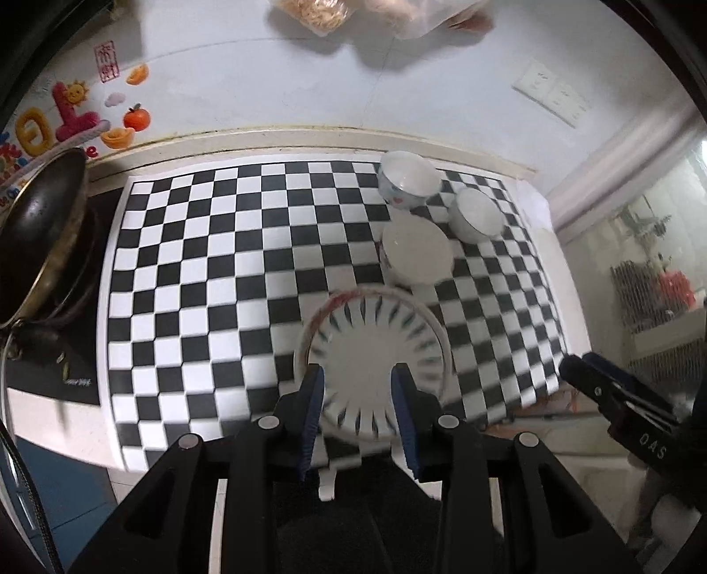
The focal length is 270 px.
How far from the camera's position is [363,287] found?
348 millimetres

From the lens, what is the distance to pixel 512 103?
1.278 feet

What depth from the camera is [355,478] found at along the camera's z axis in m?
0.297

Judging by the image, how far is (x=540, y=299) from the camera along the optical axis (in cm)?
48.7

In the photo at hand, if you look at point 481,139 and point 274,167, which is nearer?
point 274,167

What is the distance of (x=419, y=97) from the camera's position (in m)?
0.396

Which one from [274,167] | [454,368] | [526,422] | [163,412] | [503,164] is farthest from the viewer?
[526,422]

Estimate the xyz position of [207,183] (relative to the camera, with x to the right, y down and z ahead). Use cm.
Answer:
(-26.2, -20.4, 39.4)

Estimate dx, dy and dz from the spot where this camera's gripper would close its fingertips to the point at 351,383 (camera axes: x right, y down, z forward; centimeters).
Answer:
(-0.5, 7.1, 19.5)

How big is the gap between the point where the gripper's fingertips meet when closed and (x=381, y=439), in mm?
205

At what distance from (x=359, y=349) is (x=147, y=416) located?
31.4 cm

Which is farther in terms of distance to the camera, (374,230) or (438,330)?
(374,230)

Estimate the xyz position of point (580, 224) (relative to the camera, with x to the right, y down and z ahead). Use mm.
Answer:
(654, -218, 560)

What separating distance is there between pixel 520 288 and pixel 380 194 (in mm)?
338

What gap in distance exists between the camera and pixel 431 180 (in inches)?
17.20

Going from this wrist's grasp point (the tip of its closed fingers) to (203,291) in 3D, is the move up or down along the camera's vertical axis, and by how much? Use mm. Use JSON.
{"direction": "up", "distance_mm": 46}

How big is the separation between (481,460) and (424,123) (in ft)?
1.923

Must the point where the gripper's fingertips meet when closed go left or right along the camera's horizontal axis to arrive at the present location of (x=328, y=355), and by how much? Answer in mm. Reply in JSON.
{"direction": "left", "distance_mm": 33}

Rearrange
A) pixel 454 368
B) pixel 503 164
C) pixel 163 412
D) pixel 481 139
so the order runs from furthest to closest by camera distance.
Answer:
pixel 503 164
pixel 481 139
pixel 454 368
pixel 163 412

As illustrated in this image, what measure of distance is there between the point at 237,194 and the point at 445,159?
1.537 feet

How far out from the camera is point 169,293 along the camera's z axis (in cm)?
32.1

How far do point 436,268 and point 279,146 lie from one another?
37.9cm

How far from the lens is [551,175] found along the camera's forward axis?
0.585m

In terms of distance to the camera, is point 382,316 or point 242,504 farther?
point 382,316

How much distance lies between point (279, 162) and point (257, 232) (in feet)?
0.540

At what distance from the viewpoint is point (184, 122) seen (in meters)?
0.341

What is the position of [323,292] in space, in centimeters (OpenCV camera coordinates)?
(-4.6, -0.9, 37.9)
